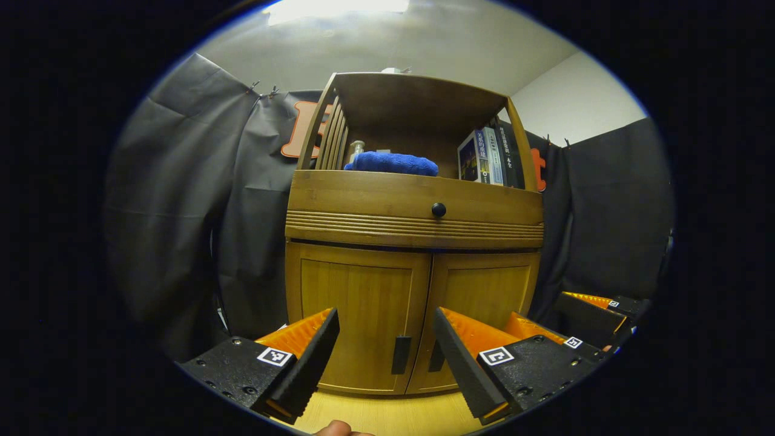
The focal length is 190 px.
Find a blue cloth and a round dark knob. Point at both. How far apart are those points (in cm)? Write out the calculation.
Blue cloth: pixel (385, 162), depth ≈ 37.9 cm
Round dark knob: pixel (439, 209), depth ≈ 32.3 cm
Gap in the image plane ≈ 14.6 cm
Depth gap = 37.9 - 32.3 = 5.6 cm
Straight-line distance = √(gap in the image plane² + depth gap²) = √(14.6² + 5.6²) = 15.6 cm
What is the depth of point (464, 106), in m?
0.538
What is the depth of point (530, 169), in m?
0.363
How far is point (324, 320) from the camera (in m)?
0.122
